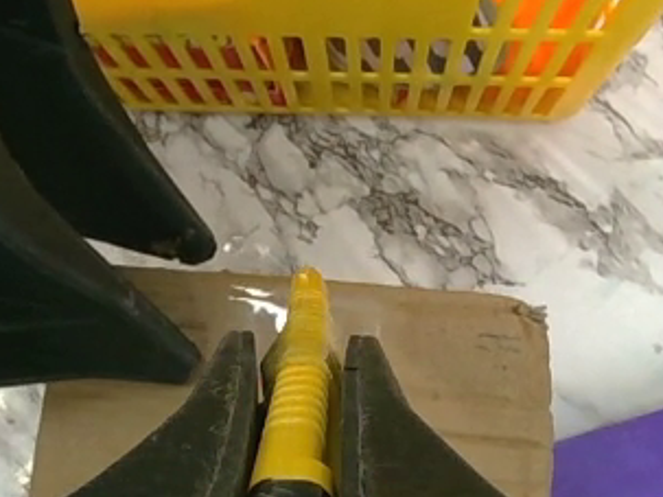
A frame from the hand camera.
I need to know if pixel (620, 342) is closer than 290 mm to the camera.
No.
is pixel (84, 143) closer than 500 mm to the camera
Yes.
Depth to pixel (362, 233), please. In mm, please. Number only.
446
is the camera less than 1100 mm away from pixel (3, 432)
Yes.
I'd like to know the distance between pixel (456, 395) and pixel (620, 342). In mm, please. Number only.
205
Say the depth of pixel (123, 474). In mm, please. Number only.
90
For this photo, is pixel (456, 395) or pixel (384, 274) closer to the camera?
pixel (456, 395)
